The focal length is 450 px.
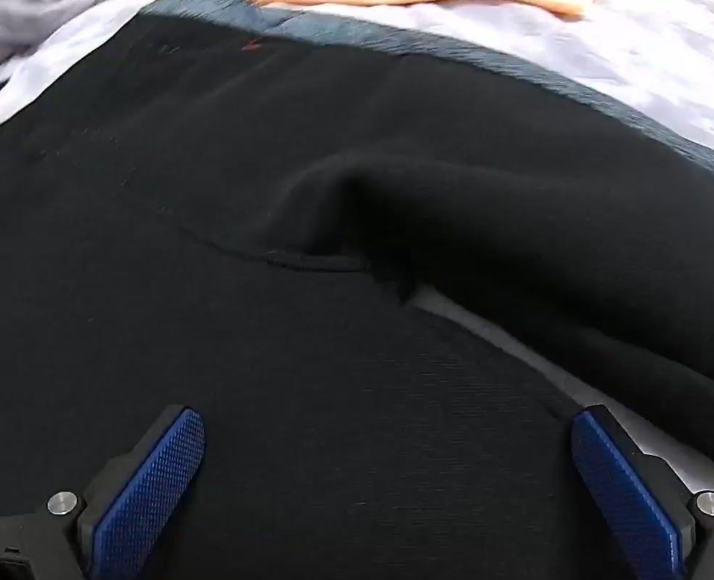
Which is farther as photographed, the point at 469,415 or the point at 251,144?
the point at 251,144

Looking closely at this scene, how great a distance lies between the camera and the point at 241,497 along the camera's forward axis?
0.10m

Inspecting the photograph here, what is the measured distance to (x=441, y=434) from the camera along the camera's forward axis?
0.11 m

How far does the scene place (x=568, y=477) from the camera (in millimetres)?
99

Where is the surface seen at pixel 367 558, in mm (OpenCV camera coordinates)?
(2, 63, 91)

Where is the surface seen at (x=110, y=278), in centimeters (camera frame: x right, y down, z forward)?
(-8.4, -0.4, 13.5)

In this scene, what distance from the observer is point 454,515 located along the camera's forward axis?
0.316ft

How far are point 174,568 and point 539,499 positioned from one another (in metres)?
0.09

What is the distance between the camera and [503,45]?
0.704ft

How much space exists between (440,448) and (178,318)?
8.3 centimetres

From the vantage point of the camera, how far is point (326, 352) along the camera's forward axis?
0.12 metres

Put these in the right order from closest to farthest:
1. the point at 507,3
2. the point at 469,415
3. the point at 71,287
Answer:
the point at 469,415 → the point at 71,287 → the point at 507,3

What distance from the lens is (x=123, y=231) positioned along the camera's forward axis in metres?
0.14

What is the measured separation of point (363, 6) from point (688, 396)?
0.867ft

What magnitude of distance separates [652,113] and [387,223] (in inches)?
7.43

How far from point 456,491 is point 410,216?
3.14 inches

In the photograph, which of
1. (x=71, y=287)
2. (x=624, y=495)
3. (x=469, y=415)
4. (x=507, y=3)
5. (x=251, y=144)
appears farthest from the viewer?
(x=507, y=3)

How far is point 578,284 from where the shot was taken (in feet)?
0.39

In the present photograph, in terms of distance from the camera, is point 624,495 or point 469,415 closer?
point 624,495

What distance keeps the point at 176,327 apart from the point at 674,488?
0.13 meters

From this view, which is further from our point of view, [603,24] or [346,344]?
[603,24]

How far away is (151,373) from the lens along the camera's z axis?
0.12m

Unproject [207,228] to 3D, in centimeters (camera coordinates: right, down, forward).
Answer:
(-5.0, -2.0, 14.3)
